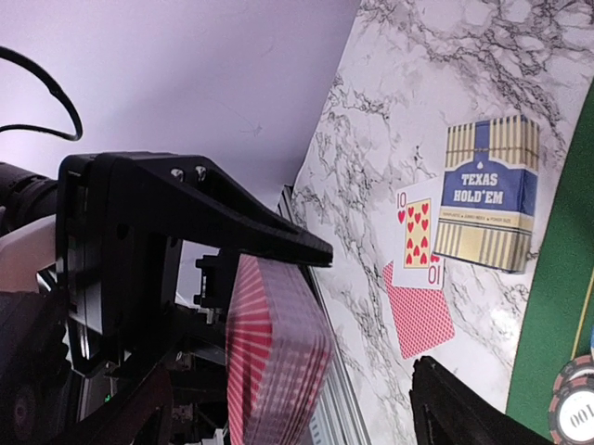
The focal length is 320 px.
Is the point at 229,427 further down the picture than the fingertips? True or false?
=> true
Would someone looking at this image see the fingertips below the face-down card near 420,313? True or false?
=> true
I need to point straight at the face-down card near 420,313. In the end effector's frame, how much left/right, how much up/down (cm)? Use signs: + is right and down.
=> [10.3, 7.9]
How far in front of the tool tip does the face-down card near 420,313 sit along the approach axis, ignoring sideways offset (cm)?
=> 11.2
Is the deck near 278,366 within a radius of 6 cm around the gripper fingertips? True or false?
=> true
